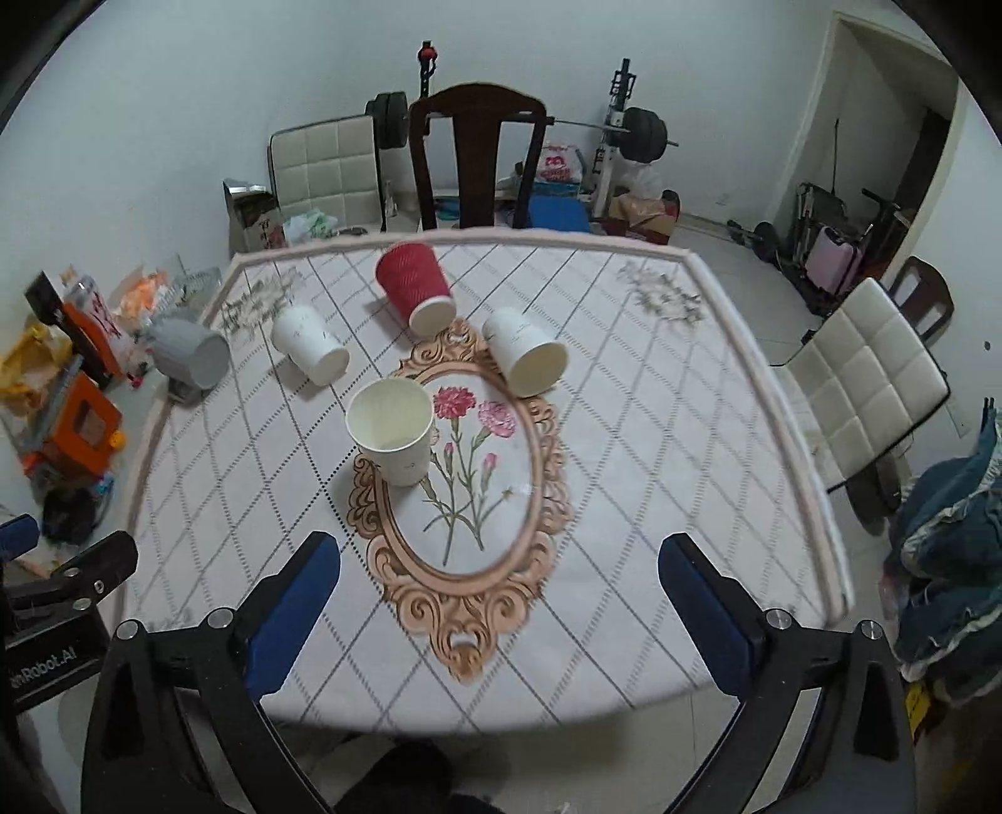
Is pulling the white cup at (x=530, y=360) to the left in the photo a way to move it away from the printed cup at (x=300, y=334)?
no
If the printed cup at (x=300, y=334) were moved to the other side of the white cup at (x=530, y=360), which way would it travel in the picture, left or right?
right
